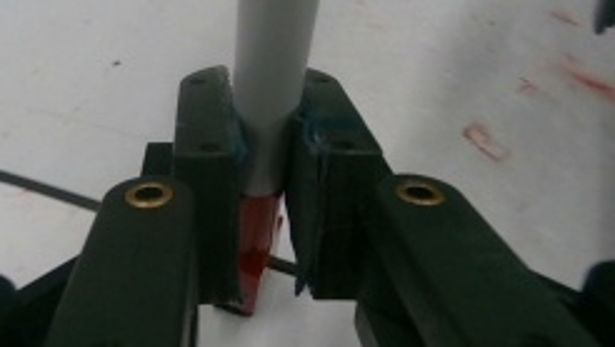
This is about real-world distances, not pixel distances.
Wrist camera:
**Question:** How long would a straight line from the point at x=448, y=93 to the point at x=71, y=96 be?
**Answer:** 0.121m

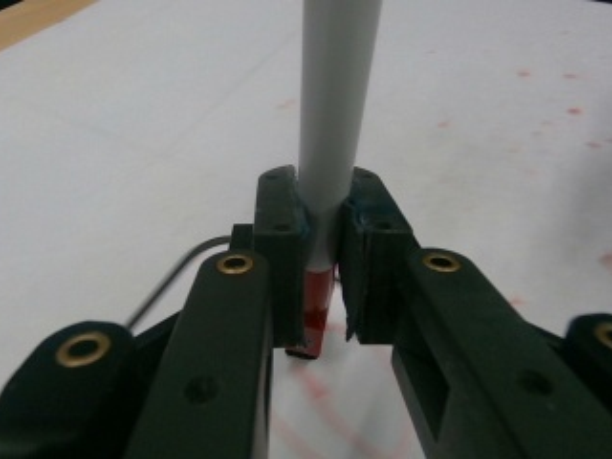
**Question:** How long would a straight line from the point at x=64, y=81 to the point at x=146, y=368 be?
**Answer:** 0.228m

